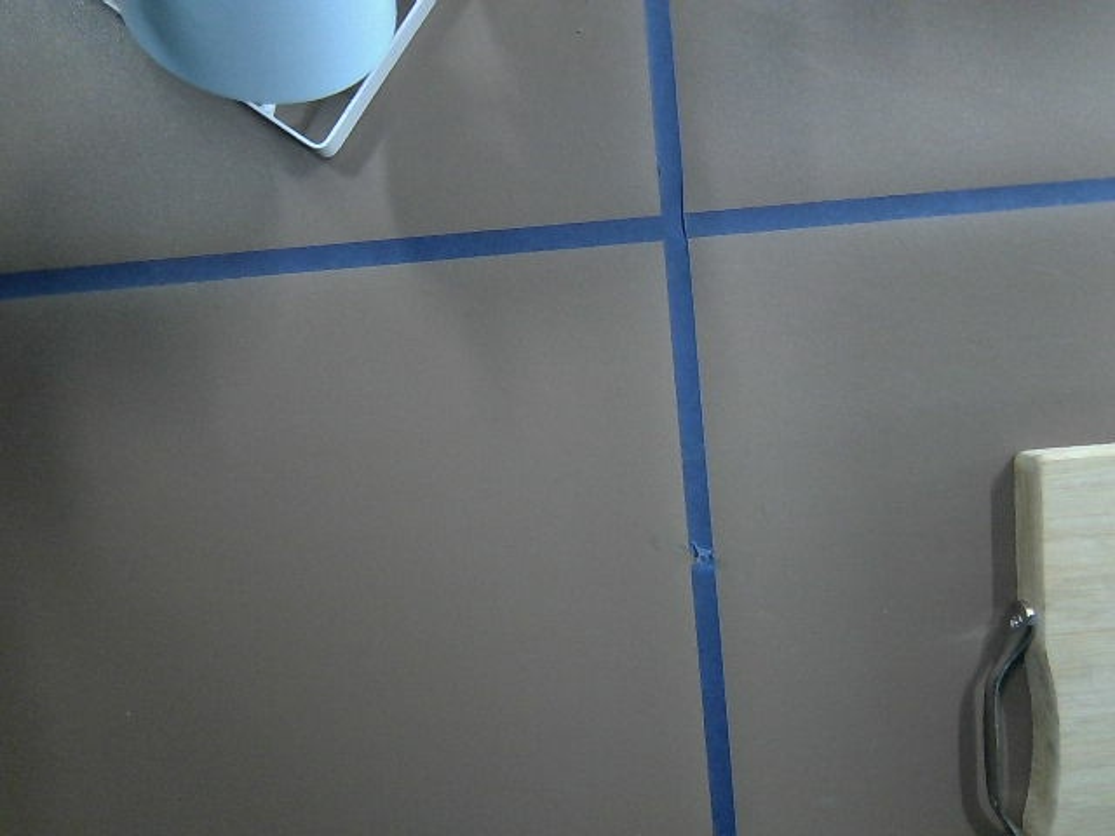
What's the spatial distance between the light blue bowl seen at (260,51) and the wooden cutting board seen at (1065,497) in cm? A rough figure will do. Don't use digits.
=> thirty-three centimetres
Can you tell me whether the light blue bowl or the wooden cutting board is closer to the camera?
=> the light blue bowl
